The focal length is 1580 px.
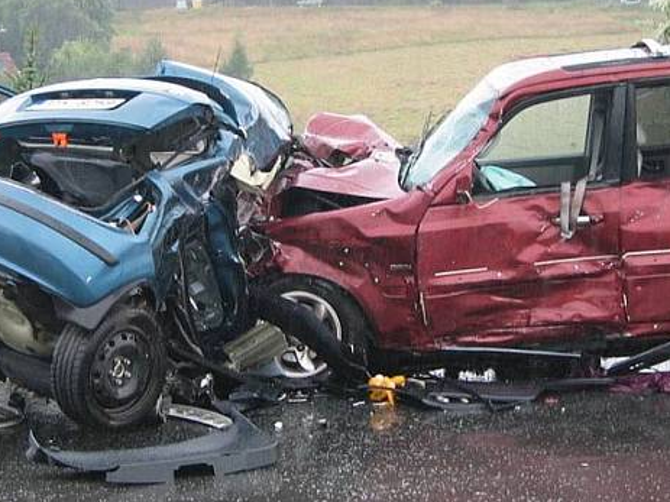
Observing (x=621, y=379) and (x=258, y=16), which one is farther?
(x=258, y=16)

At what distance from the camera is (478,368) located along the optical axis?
9.39 meters

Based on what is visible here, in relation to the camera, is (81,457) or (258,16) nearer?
(81,457)

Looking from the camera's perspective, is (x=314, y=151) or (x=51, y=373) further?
(x=314, y=151)

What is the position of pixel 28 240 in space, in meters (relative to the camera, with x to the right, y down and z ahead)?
(-1.55, -0.05, 7.99)

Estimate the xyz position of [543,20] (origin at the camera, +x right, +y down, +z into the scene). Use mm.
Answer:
(6479, -7154, 48813)

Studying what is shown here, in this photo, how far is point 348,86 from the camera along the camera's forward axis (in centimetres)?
3434

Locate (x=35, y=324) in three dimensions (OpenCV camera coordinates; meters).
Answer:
(-1.59, 0.39, 8.38)

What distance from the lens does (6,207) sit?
8.12m

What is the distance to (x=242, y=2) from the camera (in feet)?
186

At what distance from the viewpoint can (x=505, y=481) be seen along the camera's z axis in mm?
7351

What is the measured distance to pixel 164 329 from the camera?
28.9 ft

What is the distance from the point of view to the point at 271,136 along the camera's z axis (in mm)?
9767

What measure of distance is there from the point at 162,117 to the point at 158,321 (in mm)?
1116

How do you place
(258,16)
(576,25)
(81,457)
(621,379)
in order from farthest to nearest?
(258,16), (576,25), (621,379), (81,457)

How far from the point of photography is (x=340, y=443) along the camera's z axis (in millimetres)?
8216

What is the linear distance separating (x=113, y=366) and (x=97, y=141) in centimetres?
129

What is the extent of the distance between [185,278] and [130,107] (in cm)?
103

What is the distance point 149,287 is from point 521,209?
7.17 ft

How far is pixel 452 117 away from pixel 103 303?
9.30ft

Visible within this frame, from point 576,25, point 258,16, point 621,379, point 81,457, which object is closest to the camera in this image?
point 81,457

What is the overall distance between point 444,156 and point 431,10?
155 ft

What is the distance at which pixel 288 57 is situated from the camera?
43.3 metres
